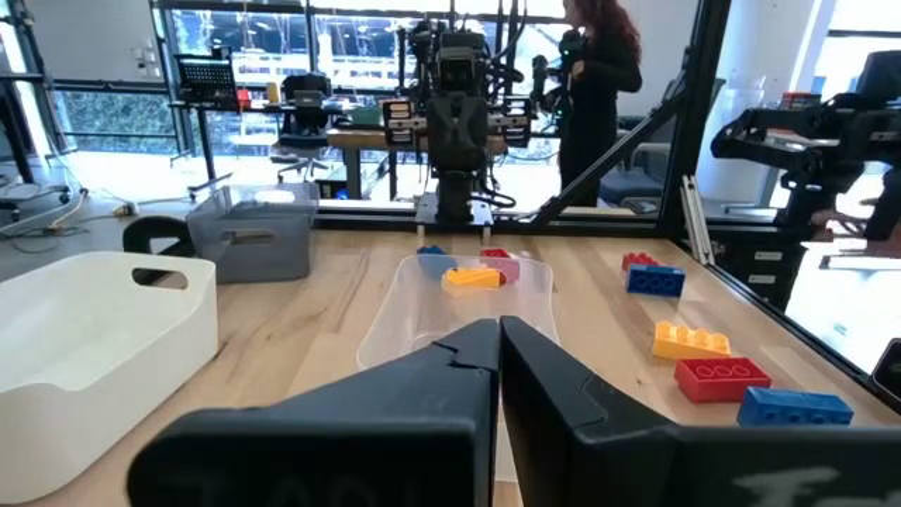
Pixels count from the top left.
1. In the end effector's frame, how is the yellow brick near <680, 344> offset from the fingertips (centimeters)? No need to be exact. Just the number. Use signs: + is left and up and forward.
-20, -17, 28
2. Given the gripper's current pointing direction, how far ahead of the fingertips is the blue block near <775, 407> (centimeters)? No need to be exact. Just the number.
18
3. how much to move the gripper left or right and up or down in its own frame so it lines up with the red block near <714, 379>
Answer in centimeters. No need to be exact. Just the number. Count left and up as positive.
-20, -17
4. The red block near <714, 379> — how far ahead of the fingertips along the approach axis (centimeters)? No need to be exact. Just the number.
22
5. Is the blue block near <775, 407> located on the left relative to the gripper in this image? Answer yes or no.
No
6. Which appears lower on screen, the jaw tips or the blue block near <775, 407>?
The blue block near <775, 407>
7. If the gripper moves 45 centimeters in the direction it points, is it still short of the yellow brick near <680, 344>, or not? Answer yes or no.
No
